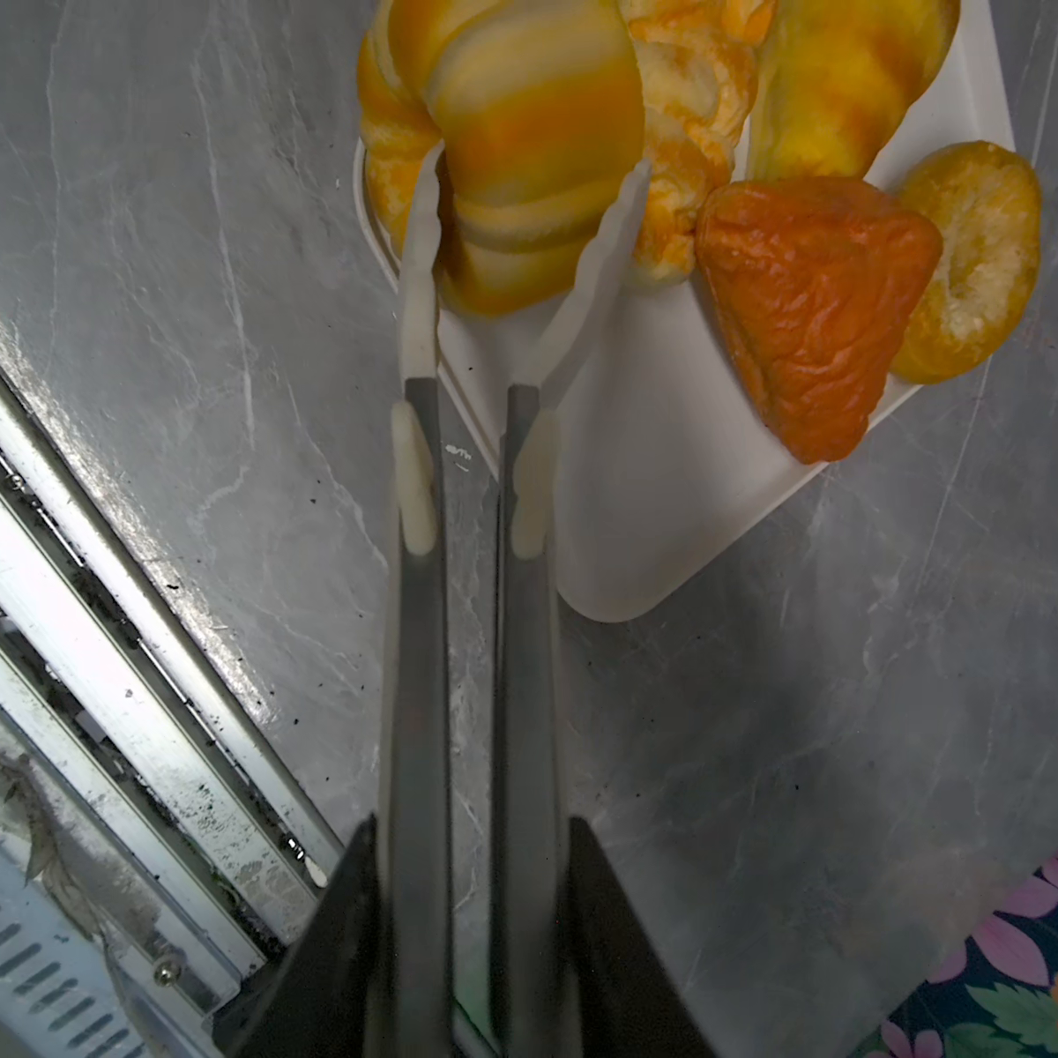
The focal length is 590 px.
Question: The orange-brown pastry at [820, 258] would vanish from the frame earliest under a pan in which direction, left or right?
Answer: Left

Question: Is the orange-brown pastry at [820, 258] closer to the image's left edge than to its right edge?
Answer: No

